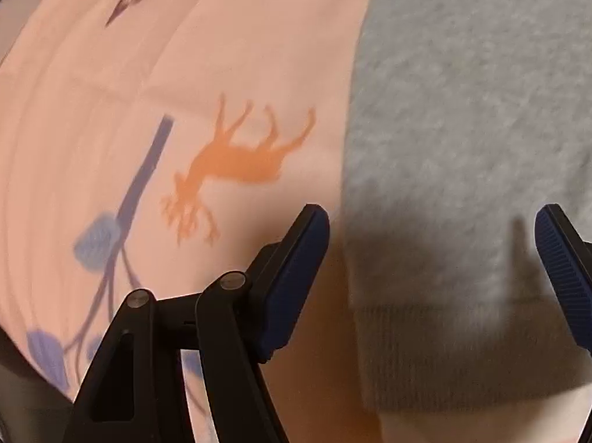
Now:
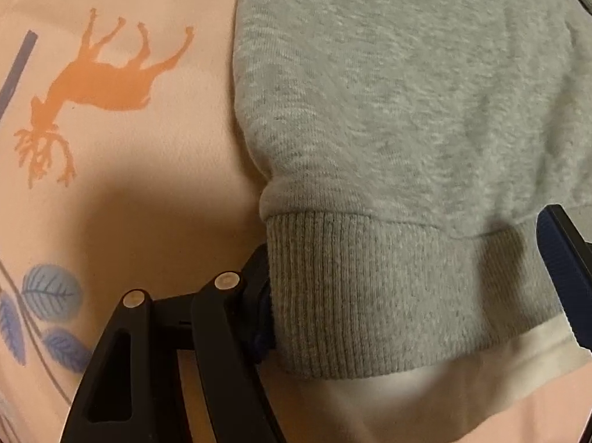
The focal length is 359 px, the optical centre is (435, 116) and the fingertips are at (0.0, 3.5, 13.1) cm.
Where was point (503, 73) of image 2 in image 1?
out of view
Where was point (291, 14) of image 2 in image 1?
[399, 93]
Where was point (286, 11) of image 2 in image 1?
[395, 90]
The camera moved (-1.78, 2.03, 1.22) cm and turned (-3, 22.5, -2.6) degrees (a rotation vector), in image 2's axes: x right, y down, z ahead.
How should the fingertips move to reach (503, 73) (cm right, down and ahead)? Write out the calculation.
In image 1: out of view, so can't triangulate
Depth by eye: about 18.4 cm
Right of the camera = (x - centre x) * depth / focal length = (503 - 435) * 18.4 / 359 = 3.5 cm
Down from the camera = (y - centre y) * depth / focal length = (73 - 116) * 18.4 / 359 = -2.2 cm
From the fingertips = (right, down, depth) - fingertips = (3.5, -2.2, 18.4) - (0.0, 3.5, 13.1) = (3.5, -5.7, 5.3) cm
Between the fingers? no
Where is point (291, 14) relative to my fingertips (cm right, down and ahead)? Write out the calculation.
In image 1: (399, 93)
Lens distortion: too large to triangulate
Depth by eye: about 13.2 cm
Right of the camera: about -5.8 cm
Down from the camera: about -4.1 cm
From the fingertips = (right, down, depth) - fingertips = (-5.8, -4.1, 13.2) - (0.0, 3.5, 13.1) = (-5.8, -7.6, 0.1) cm
Between the fingers? no
